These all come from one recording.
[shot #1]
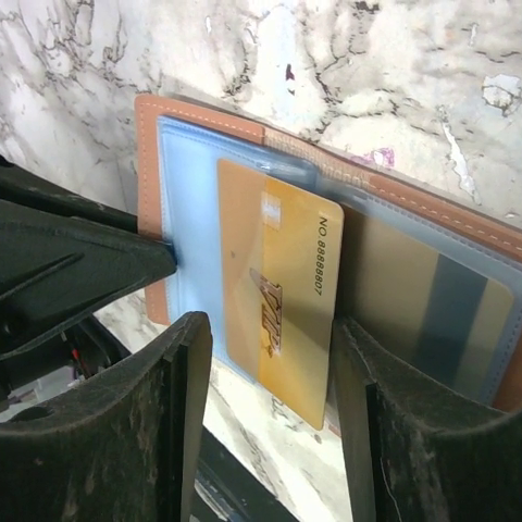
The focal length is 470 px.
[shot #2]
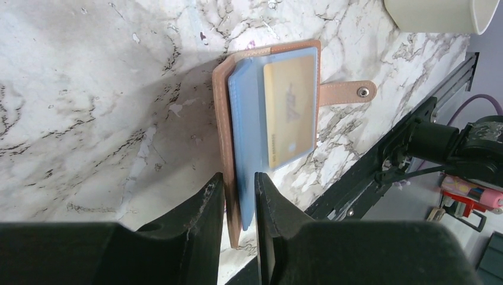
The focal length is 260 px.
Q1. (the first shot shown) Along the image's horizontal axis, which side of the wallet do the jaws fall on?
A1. Left.

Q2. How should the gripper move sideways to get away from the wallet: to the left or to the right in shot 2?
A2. Left.

